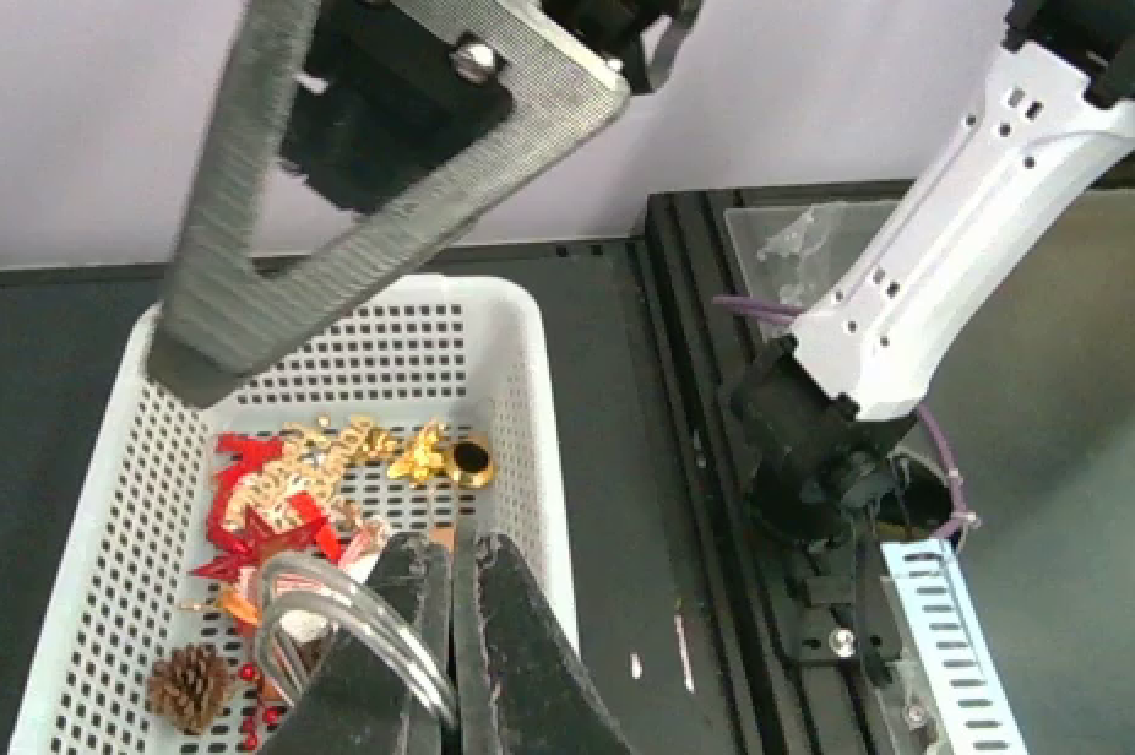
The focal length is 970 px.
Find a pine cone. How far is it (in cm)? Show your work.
Location: (189, 685)
Opposite edges: (155, 662), (224, 706)
Apparent size = √((224 - 155)² + (706 - 662)²) = 82 px
Real size ≈ 4.5 cm
Distance from the camera = focal length × real size / apparent size = 970 × 4.5 / 82 = 53.2 cm
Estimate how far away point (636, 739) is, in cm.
53.2
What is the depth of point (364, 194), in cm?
20.8
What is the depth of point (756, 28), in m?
0.733
